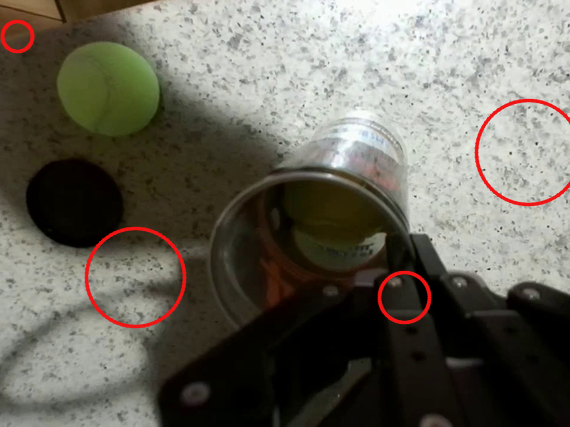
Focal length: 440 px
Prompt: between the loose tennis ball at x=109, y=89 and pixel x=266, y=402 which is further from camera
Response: the loose tennis ball at x=109, y=89

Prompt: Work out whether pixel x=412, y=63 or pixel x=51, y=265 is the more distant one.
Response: pixel x=51, y=265

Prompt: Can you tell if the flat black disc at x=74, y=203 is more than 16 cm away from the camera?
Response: yes

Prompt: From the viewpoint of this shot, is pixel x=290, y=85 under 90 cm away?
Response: yes

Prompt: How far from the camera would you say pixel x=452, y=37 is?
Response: 34.1 cm

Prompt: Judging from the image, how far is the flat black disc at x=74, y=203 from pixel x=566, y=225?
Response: 43.4 cm

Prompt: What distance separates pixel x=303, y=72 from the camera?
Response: 35.7 cm

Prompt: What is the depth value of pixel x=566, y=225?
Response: 37.6 cm

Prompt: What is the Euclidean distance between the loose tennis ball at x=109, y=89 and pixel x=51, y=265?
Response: 19.2 cm

